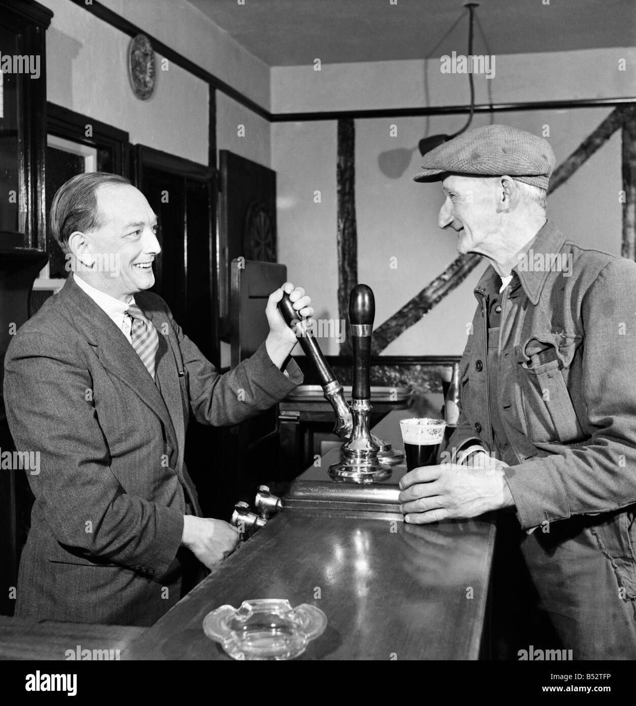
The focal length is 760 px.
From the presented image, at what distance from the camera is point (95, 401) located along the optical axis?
1827 millimetres

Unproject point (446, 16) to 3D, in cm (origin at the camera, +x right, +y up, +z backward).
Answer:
(88, 232, -523)

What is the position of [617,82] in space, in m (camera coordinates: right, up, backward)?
(2.39, 2.16, -6.06)

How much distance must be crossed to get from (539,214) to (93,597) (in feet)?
4.72

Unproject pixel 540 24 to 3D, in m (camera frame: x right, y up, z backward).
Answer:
(1.59, 2.36, -5.44)

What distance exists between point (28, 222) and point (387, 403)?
2.35 metres

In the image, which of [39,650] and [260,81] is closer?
[39,650]

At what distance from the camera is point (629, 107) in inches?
239

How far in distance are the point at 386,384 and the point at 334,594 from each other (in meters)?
5.26

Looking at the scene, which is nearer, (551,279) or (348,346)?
(551,279)

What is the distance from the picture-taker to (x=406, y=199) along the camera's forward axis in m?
6.42

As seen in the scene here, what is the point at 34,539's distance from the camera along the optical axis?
6.09ft

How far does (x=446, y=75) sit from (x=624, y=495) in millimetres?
5328

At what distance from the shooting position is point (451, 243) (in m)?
6.38

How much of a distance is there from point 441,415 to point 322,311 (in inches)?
116

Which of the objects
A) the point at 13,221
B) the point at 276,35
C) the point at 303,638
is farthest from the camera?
the point at 276,35

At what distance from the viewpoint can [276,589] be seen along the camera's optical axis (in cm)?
133

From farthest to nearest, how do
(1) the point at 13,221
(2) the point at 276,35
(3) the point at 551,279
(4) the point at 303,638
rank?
(2) the point at 276,35 → (1) the point at 13,221 → (3) the point at 551,279 → (4) the point at 303,638

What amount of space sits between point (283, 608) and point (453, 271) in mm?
5455

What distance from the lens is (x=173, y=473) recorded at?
1.95 metres

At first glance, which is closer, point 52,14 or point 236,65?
point 52,14

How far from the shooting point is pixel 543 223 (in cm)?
192

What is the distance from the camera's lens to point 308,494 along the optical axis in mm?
1850
